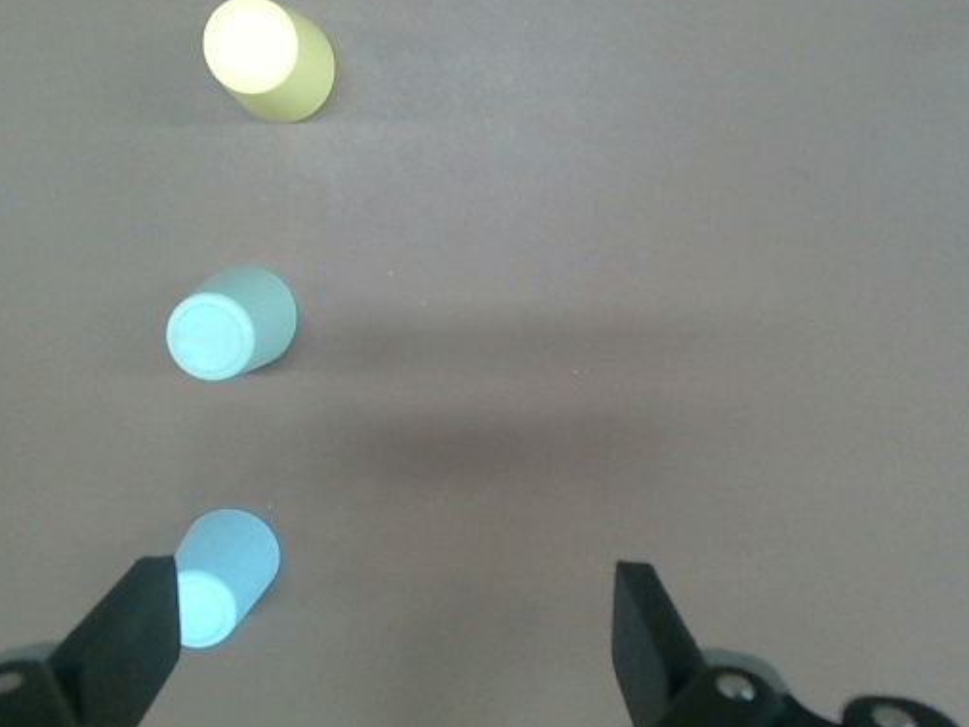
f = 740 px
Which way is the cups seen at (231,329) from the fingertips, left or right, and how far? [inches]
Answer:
left: 4.9
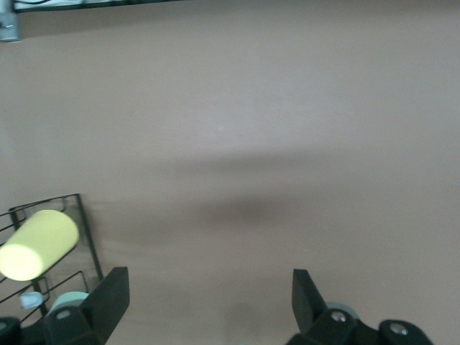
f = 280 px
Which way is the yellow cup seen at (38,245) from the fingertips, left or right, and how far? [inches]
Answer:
left: 9.5
